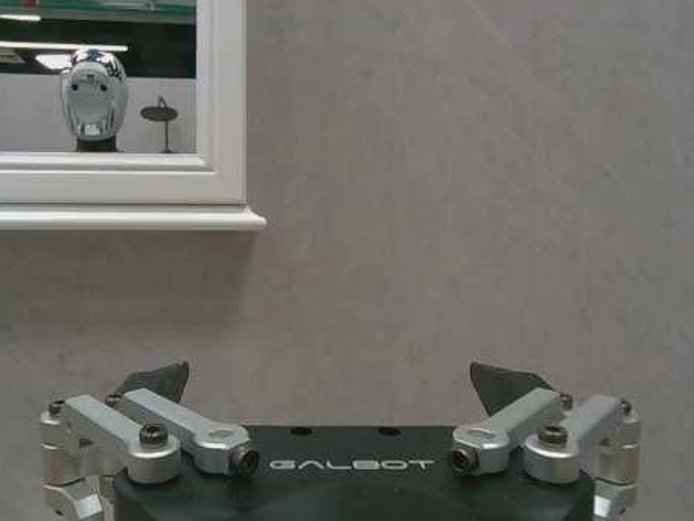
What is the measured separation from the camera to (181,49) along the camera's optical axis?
0.564 meters

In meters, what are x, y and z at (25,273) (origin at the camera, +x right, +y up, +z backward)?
(-0.347, -0.014, -0.619)

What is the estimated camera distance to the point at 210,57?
0.534 meters

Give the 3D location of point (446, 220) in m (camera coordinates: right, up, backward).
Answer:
(0.114, 0.048, -0.698)

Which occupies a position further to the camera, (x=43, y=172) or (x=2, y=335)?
(x=2, y=335)

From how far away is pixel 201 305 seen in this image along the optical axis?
0.656 metres

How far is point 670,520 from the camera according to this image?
2.575ft

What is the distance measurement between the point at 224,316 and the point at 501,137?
0.378 m

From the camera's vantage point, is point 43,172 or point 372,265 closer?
point 43,172

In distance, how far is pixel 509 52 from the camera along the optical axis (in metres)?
0.694

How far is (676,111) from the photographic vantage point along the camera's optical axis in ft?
2.427

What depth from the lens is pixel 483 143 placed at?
2.289 feet

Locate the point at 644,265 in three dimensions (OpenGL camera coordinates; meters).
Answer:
(0.360, -0.005, -0.750)

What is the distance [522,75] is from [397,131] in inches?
6.42

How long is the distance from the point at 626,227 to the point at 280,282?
1.381 feet

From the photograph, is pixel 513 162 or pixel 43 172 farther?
pixel 513 162

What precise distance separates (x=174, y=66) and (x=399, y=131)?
25.8 cm

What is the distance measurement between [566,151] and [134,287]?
522 millimetres

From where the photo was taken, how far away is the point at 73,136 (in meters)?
0.560

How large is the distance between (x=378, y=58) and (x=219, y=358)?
381mm

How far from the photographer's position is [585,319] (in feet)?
2.431
